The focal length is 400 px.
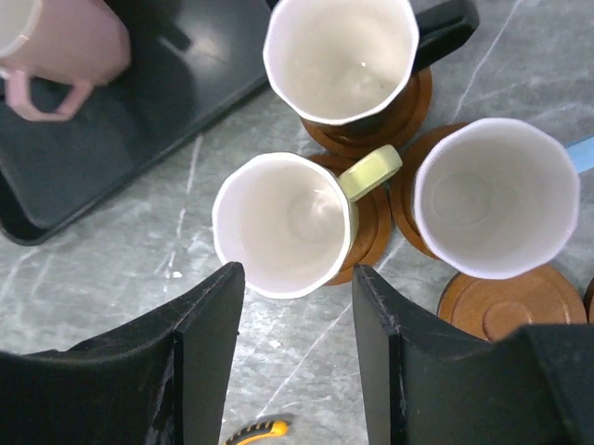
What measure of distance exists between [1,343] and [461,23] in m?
0.515

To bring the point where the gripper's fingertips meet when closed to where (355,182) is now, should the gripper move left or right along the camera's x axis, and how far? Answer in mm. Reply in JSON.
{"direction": "right", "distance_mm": 34}

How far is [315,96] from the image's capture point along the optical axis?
23.0cm

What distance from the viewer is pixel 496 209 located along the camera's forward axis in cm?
28.8

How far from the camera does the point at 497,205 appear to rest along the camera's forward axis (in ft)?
0.933

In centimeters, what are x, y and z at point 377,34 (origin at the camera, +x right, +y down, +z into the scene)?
(4.7, -11.0, 23.2)

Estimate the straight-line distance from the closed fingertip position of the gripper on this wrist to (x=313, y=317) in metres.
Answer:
0.216

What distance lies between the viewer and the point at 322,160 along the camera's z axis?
13.07 inches

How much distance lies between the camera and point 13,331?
0.430 m

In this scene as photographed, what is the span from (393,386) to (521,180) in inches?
8.25

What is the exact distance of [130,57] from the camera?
37.7 cm

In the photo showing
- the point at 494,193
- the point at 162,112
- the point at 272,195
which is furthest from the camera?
the point at 162,112

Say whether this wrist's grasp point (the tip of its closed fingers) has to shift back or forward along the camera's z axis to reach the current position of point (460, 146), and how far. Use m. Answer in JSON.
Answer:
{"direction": "forward", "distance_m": 0.077}

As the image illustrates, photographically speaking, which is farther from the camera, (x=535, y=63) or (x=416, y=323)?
(x=535, y=63)

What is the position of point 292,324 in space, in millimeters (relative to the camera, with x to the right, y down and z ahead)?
(-3, 91, 359)

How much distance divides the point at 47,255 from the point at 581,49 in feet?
1.670

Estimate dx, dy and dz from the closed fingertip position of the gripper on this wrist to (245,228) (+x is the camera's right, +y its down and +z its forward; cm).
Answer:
(-3.2, -1.4, 10.3)

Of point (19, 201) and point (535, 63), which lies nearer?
point (535, 63)

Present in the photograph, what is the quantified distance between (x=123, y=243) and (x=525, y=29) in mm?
393

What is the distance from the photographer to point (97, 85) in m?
0.367

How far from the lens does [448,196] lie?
30.4 cm

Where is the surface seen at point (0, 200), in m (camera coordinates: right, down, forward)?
(-0.290, -0.021, 0.402)

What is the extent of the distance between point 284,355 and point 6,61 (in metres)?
0.307

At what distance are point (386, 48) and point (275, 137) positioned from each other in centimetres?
13.9

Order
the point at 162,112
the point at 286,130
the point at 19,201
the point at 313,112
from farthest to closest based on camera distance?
the point at 19,201 → the point at 162,112 → the point at 286,130 → the point at 313,112

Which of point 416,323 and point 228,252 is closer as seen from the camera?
point 416,323

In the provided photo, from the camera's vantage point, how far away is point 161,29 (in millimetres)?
369
